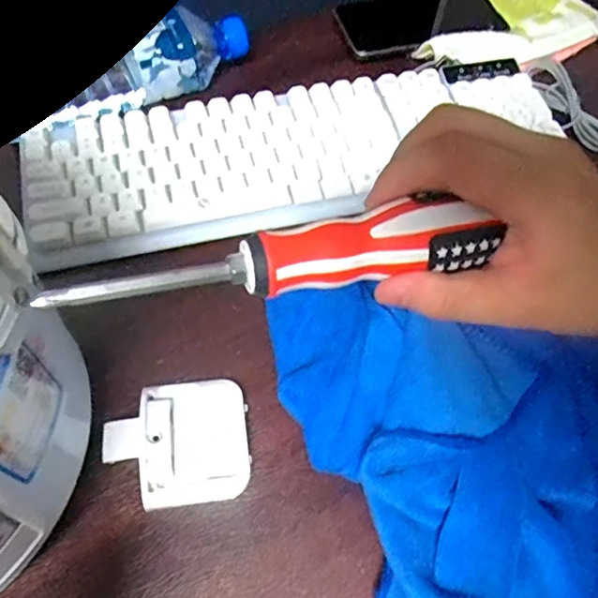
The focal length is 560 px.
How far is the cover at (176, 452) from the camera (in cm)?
32.2
